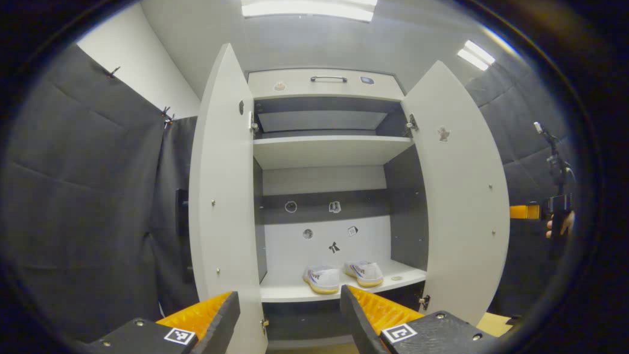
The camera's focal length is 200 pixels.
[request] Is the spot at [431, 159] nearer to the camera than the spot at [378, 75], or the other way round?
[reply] The spot at [431, 159].
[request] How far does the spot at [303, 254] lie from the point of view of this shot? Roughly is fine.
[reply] 29 inches.
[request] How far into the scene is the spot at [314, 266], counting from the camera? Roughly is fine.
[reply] 28 inches.
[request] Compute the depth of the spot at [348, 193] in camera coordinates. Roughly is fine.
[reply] 32 inches.
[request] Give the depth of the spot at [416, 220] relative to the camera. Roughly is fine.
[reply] 24 inches.
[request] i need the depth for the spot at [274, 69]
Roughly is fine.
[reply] 25 inches.
